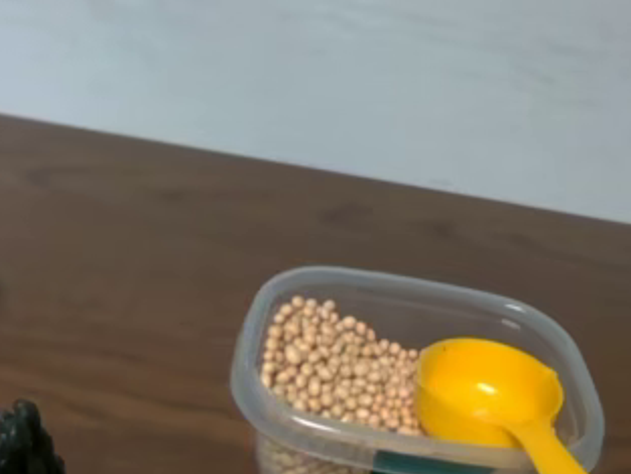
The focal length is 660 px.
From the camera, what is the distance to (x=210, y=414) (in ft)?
1.118

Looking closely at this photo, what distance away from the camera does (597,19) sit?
1.798 ft

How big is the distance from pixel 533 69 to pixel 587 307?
22.3 centimetres

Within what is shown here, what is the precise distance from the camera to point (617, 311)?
0.488 metres

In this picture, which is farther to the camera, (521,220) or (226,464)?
(521,220)

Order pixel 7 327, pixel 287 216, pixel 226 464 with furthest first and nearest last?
pixel 287 216
pixel 7 327
pixel 226 464

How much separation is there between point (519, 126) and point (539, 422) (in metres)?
0.397

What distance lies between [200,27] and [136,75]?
75 millimetres

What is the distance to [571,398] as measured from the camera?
0.939 ft

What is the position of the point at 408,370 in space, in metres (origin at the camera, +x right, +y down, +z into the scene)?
(0.047, 0.067, 0.328)

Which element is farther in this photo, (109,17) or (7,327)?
(109,17)

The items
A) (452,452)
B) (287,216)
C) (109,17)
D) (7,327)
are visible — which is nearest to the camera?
(452,452)

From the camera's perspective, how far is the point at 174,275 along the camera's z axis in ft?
1.453

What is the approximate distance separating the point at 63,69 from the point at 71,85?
0.60 inches

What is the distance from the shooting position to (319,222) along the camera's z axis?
0.538 metres

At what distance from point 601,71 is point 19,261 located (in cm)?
49.5

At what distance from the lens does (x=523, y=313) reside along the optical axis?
327 mm

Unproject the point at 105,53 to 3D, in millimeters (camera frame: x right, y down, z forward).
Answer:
(-183, -162, 591)

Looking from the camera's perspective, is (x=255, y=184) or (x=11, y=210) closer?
(x=11, y=210)

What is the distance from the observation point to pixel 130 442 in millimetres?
318

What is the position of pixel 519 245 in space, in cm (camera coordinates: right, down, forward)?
(17.8, 0.7, 55.7)

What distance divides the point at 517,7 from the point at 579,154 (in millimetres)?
154

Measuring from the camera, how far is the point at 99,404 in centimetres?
33.7
